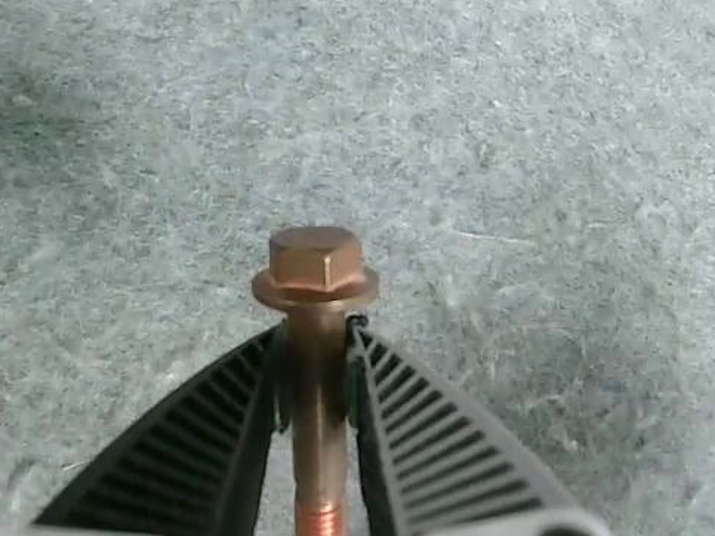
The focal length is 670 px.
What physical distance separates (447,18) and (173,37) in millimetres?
126

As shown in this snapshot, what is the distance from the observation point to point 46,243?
0.763 ft

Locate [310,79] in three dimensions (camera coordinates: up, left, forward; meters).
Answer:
(0.080, 0.020, 0.279)

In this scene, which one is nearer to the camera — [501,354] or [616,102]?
[501,354]

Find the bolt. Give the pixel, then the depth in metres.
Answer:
(316, 273), 0.120 metres

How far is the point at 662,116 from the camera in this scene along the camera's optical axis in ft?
1.100

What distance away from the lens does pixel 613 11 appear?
341mm

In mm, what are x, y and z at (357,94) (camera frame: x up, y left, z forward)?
(75, 0, 284)

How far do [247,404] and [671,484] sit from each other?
0.245 m

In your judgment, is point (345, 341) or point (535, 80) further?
point (535, 80)

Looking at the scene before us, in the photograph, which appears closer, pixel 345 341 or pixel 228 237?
pixel 345 341

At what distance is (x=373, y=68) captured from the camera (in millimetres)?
290

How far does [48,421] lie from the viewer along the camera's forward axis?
22.2cm

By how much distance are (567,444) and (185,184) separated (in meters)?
0.185

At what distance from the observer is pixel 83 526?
81 mm

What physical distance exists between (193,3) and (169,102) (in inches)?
1.81

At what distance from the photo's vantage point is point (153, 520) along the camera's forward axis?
0.274ft

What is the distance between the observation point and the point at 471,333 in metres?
0.276
